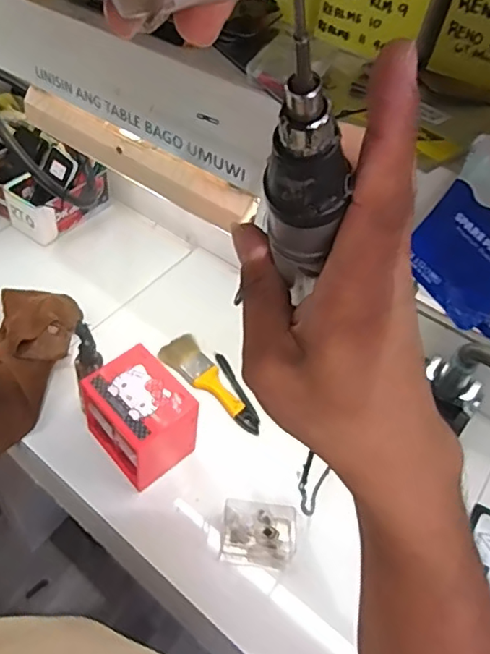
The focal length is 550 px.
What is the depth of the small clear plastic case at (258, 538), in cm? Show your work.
Edges: (221, 534), (296, 534)
Physical span ≈ 9.6 cm
Span in the image = 296 - 221 = 75 px
Depth = focal length · physical span / span in the image = 550 · 9.6 / 75 = 70.4 cm
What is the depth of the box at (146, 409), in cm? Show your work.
Edges: (103, 366), (180, 462)
Physical span ≈ 16.7 cm
Span in the image = √((180 - 103)² + (462 - 366)²) = 123 px
Depth = focal length · physical span / span in the image = 550 · 16.7 / 123 = 74.7 cm
